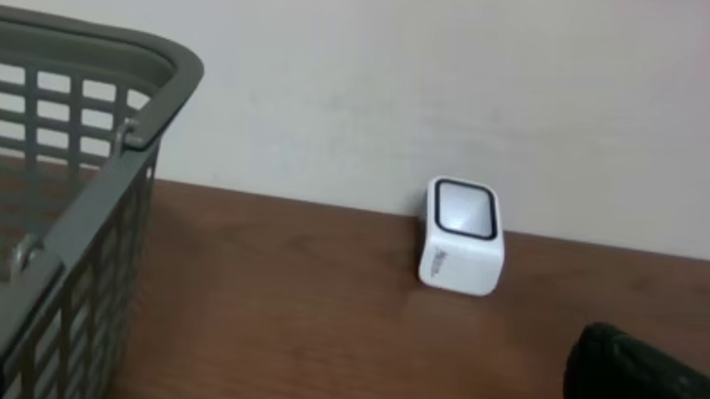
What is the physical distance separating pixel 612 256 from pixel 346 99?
0.419 m

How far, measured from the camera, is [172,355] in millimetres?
513

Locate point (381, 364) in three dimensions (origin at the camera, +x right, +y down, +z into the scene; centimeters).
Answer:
(2.2, 15.3, 56.6)

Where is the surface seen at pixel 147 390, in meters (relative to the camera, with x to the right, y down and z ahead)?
(-0.173, 0.158, 0.474)

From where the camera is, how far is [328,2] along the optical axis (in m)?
0.651

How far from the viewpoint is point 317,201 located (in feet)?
2.586

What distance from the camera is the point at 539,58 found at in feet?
2.302

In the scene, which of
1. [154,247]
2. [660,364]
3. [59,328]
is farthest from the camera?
[154,247]

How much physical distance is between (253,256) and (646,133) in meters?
0.504

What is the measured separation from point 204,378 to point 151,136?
30.2 cm

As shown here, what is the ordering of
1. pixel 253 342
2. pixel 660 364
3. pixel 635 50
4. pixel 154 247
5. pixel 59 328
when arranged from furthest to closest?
pixel 635 50, pixel 154 247, pixel 253 342, pixel 59 328, pixel 660 364

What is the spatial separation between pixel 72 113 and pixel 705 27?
2.232 ft

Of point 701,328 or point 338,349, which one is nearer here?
point 338,349

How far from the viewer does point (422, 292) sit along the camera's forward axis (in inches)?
26.53

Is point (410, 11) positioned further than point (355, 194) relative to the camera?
No

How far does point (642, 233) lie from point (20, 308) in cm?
82.3

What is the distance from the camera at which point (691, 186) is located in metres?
0.803

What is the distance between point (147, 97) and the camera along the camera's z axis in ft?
1.308

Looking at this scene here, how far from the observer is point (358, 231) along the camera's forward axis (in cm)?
74.8

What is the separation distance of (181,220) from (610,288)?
1.733ft

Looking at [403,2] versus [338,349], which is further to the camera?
[403,2]

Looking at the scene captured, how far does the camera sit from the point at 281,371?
0.529 metres

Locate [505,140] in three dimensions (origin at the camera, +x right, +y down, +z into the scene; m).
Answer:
(0.184, -0.076, 0.756)
